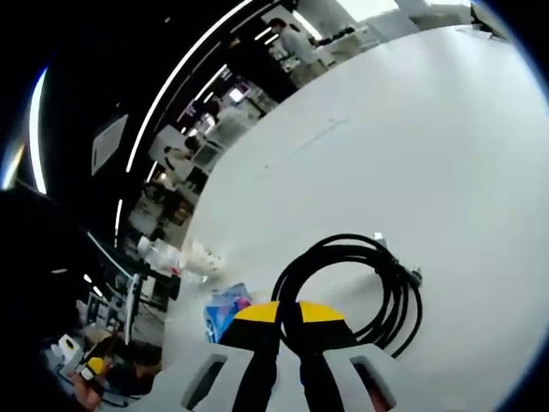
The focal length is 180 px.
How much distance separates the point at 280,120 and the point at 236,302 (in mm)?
639

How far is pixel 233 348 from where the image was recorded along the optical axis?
0.06 meters

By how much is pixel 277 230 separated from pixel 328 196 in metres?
0.10

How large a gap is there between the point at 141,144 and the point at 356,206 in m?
5.75

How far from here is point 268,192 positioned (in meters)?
0.38

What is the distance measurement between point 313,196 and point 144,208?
17.498ft

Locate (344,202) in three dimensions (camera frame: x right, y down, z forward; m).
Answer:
(0.079, -0.016, 0.227)

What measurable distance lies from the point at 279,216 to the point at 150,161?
218.08 inches

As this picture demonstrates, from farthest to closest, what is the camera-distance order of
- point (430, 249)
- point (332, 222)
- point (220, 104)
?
point (220, 104), point (332, 222), point (430, 249)

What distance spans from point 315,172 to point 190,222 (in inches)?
26.52

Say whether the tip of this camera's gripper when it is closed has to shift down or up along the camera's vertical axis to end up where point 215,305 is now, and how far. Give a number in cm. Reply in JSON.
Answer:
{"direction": "down", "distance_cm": 7.7}

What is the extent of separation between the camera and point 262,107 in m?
3.03

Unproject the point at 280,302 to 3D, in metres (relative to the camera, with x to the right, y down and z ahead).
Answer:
(-0.002, 0.052, 0.101)

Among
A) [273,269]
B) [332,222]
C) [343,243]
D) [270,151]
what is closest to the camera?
[343,243]

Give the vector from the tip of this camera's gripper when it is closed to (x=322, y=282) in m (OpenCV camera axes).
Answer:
(0.032, 0.019, 0.061)

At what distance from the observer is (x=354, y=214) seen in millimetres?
207

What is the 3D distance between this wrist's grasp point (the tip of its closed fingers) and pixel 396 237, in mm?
110

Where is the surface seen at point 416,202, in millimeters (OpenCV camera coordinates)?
(140, -14, 155)

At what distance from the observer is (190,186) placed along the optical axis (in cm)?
345.9

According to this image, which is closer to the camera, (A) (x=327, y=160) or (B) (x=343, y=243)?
(B) (x=343, y=243)

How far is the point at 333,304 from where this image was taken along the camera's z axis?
0.546 feet

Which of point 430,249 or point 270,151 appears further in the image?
point 270,151

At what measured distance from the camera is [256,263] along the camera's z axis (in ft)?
0.94

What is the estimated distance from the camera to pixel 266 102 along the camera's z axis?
295.8cm

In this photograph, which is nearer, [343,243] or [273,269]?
[343,243]

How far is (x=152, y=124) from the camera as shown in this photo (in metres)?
3.61

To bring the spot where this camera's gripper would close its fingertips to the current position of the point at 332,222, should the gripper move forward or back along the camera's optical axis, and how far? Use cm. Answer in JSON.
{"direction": "forward", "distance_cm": 9.7}
